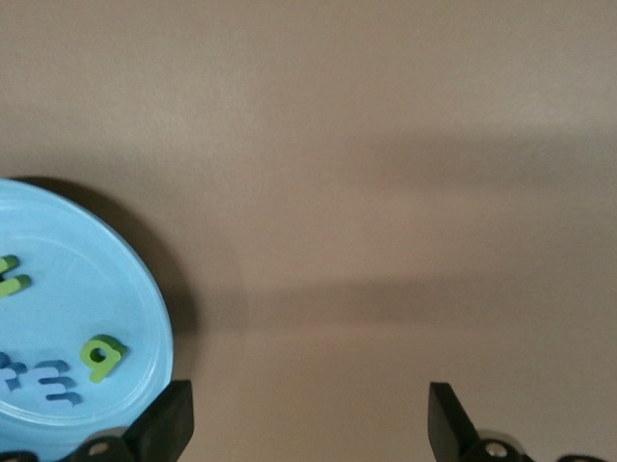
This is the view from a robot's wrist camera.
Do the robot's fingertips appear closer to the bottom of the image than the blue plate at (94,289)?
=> Yes.
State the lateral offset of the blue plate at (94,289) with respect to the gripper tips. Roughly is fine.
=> 15 cm to the left or so.
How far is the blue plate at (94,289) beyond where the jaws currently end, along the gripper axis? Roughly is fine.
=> 10 cm from the fingertips.
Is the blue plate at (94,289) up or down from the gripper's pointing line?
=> Move up.
